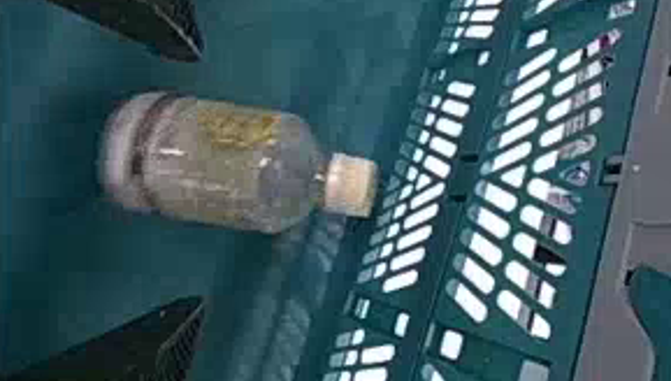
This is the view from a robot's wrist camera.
hey which is further back, the spot at (80, 168) or the spot at (328, 94)
A: the spot at (80, 168)
B: the spot at (328, 94)
B

Kindly provide the distance between the spot at (651, 214) and the spot at (80, 168).
A: 293 mm
B: 209 mm
C: 149 mm
A

Find the distance between the basket at pixel (296, 5) and the camera.
A: 354 mm
B: 536 mm
A

Distance to the spot at (205, 247) exceeds distance to the spot at (574, 68) by how much?
A: 47 mm
B: 32 mm
C: 101 mm
D: 69 mm
C

I'd like the distance from the camera to the spot at (379, 59).
A: 377 mm
B: 157 mm
C: 244 mm
D: 585 mm
A

If I'm looking through this camera, how far away is the spot at (326, 235)?
A: 361 mm
B: 218 mm
A

the camera and the spot at (651, 214) less than 92 mm apart?
A: Yes
B: No
B

